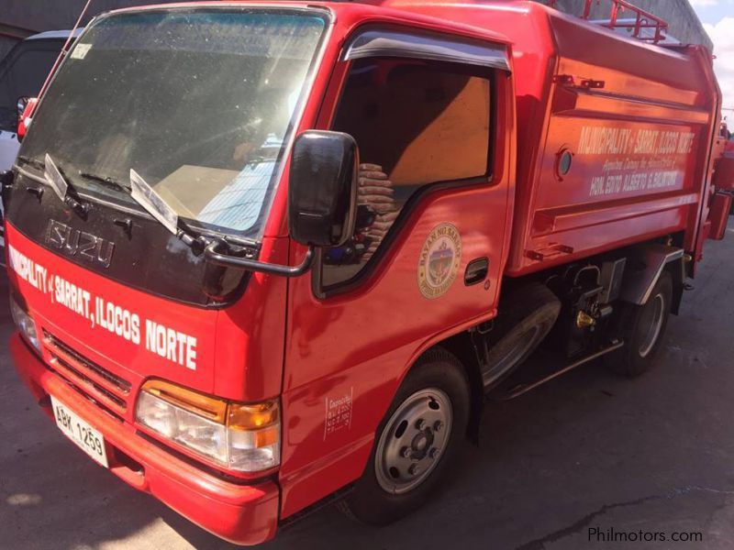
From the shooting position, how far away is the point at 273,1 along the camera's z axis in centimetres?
222

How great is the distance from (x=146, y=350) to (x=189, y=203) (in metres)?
0.52

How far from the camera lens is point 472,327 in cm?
291

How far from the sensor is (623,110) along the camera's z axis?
365 cm

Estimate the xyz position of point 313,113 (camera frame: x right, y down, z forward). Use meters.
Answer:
(-0.17, -0.51, 1.95)

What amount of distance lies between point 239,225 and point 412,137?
0.82 m

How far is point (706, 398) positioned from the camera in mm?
4629

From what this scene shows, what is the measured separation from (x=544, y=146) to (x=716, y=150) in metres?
3.27

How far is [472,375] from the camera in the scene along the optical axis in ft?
10.1

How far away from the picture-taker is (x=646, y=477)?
11.6 feet

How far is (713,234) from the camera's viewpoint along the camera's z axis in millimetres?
5953

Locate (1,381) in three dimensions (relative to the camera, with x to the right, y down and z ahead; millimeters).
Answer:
(-2247, 657, 3787)

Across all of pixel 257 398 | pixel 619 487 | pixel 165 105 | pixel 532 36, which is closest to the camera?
pixel 257 398

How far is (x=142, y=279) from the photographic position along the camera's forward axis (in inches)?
80.9

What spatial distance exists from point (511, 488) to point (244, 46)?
2.56 meters

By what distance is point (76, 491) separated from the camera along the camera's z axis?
290 centimetres

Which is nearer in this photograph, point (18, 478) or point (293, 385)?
point (293, 385)

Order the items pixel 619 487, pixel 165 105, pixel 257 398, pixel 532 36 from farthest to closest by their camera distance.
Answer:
1. pixel 619 487
2. pixel 532 36
3. pixel 165 105
4. pixel 257 398

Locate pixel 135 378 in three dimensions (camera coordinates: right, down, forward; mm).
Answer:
(-804, 358, 2139)

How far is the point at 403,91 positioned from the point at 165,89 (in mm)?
892

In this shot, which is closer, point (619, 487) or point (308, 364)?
point (308, 364)

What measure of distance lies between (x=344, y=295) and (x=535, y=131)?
1371mm

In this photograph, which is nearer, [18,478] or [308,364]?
[308,364]
